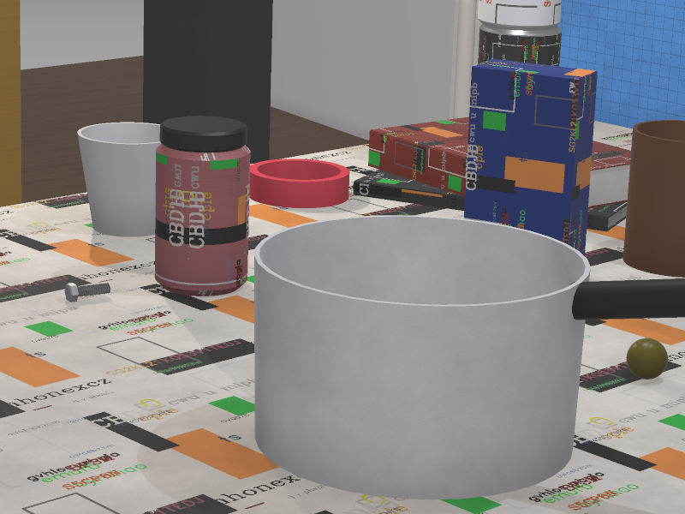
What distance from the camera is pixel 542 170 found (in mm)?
1530

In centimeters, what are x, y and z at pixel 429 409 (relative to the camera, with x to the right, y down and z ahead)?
(4.8, 8.5, 110.8)

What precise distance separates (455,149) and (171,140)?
400mm

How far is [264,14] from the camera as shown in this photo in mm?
4130

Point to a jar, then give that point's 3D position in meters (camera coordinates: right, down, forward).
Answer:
(202, 206), at (-0.103, -0.038, 1.465)

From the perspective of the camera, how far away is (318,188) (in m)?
1.759

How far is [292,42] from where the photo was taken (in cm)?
611.5

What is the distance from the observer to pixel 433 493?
1122 mm

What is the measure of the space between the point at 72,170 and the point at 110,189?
374.9 centimetres

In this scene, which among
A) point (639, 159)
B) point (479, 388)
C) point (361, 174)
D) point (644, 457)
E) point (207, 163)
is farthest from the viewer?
point (361, 174)

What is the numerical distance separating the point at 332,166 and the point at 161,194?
1.197 ft

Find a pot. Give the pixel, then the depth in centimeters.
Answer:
(426,363), 110.0 centimeters

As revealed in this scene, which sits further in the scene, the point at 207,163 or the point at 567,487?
the point at 207,163

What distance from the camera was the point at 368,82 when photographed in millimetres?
5791

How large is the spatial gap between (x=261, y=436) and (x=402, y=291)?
16.2cm

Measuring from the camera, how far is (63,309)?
4.745 feet

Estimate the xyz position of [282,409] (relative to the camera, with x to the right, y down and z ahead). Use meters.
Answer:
(-0.035, 0.088, 1.151)

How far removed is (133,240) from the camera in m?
1.637
